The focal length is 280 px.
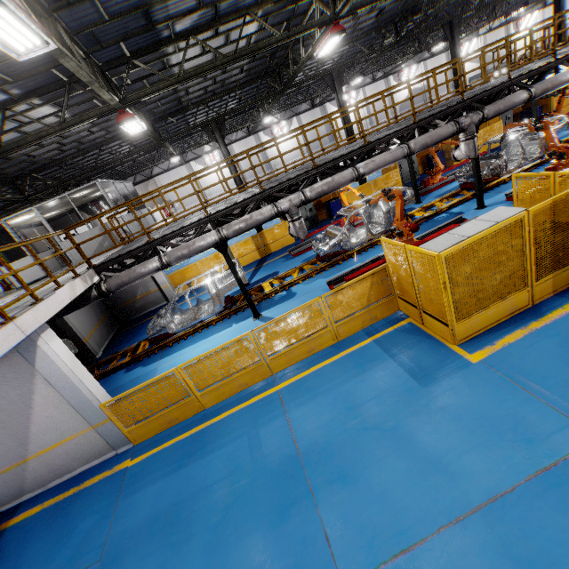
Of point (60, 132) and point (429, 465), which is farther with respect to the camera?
point (60, 132)

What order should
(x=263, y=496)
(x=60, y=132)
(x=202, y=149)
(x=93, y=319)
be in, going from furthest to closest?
1. (x=202, y=149)
2. (x=93, y=319)
3. (x=60, y=132)
4. (x=263, y=496)

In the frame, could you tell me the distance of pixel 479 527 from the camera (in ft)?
11.9

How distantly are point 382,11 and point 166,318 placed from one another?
17846 mm

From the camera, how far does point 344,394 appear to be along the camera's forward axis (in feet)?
20.5

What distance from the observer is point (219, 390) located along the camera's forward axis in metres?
7.50

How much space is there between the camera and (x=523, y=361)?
532 cm

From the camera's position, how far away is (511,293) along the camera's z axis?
616 centimetres

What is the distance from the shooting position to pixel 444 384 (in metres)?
5.53

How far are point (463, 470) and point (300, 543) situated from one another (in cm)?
264

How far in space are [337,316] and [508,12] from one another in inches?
1332

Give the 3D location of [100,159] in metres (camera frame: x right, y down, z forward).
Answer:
(-11.92, -8.11, 18.47)

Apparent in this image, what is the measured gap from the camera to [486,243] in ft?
18.3

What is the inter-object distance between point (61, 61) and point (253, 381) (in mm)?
7996

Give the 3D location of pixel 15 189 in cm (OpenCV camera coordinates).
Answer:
(-1375, -484, 1455)

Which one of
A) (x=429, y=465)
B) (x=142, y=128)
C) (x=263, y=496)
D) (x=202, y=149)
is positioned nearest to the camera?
(x=429, y=465)

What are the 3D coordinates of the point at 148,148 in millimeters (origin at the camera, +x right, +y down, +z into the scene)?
(-7514, -7514, 15664)

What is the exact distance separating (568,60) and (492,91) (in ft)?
21.5

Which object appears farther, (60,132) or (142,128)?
(142,128)

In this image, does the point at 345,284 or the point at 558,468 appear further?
the point at 345,284

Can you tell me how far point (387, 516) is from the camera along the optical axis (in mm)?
4078

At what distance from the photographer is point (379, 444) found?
4996 mm

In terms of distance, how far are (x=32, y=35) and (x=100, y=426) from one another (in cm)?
769
